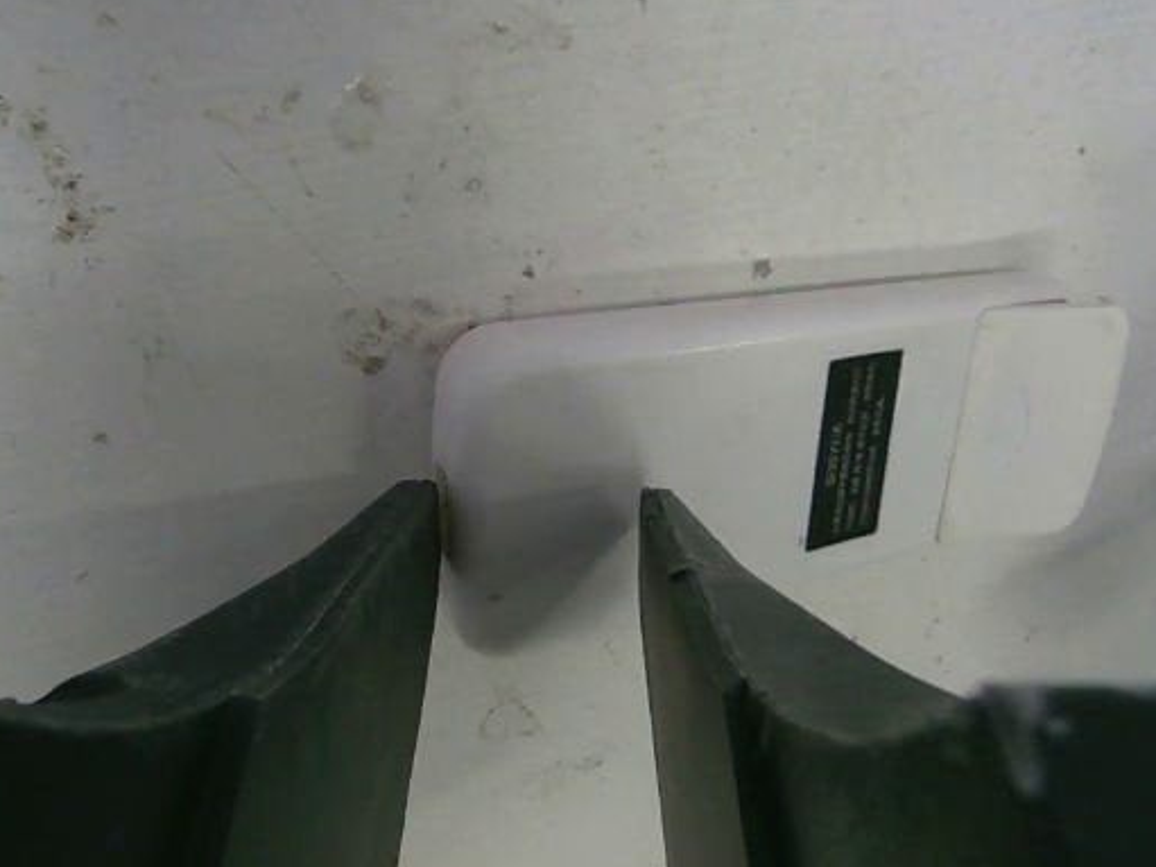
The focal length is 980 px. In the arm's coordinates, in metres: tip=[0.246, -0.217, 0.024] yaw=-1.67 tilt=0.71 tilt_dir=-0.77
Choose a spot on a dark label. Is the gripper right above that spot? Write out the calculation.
Dark label: pixel (860, 392)
Where the gripper would land: (534, 500)
Error right in the picture ≈ 0.061 m
Error up in the picture ≈ 0.008 m
Picture right, in the arm's axes = (cos(yaw), sin(yaw)) = (cos(-1.67), sin(-1.67)) = (-0.099, -0.995)
Picture up, in the arm's axes = (-sin(yaw), cos(yaw)) = (0.995, -0.099)
Move = error right × picture right + error up × picture up = 0.061 × (-0.099, -0.995) + 0.008 × (0.995, -0.099) = (0.002, -0.061) m
Target = tip + move = (0.246, -0.217) + (0.002, -0.061) = (0.248, -0.278) m
Length of the move = √(0.002² + (-0.061)²) = 0.061 m
Lined up (within 0.02 m)? 0.061 ≥ 0.02, so no
